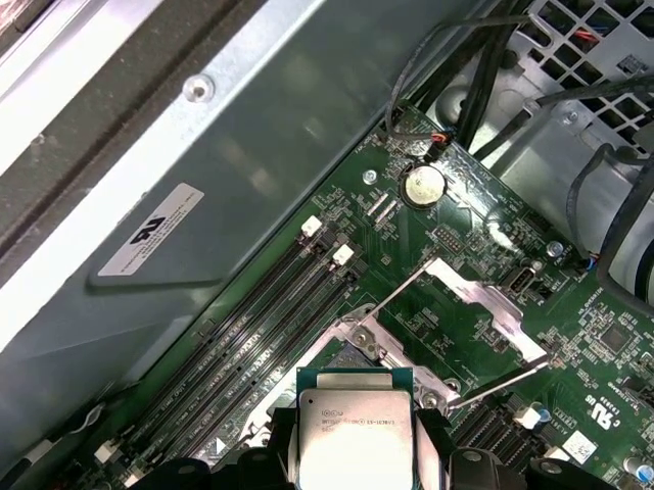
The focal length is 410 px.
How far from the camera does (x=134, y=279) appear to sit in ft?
0.374

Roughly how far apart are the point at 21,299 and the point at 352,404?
0.389 feet

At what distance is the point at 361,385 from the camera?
0.523ft

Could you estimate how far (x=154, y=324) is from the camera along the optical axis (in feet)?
0.561

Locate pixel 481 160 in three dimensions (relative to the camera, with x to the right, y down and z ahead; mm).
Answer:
(86, -50, 222)

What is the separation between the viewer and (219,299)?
0.209m

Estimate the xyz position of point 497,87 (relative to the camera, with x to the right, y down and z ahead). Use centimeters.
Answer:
(9.7, -9.3, 22.8)

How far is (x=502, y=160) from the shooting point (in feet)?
0.730

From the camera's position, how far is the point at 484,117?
0.226m

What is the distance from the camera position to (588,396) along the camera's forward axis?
0.657 feet

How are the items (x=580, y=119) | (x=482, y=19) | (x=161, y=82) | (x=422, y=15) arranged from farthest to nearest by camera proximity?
(x=580, y=119)
(x=482, y=19)
(x=422, y=15)
(x=161, y=82)

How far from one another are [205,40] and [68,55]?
0.238m

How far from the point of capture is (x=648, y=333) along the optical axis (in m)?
0.200

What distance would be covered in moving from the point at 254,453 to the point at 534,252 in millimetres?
167

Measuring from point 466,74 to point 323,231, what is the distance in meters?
0.122

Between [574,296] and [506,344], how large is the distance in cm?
4.3

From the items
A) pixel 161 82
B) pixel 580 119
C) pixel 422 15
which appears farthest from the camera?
pixel 580 119

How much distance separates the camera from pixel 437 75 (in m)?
0.226

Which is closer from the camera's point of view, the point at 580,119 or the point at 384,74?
the point at 384,74

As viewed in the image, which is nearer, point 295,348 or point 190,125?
point 190,125

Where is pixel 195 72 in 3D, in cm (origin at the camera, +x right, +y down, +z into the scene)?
(-2.0, -2.8, 6.2)

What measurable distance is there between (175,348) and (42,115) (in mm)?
162

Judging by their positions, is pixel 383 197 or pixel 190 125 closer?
pixel 190 125
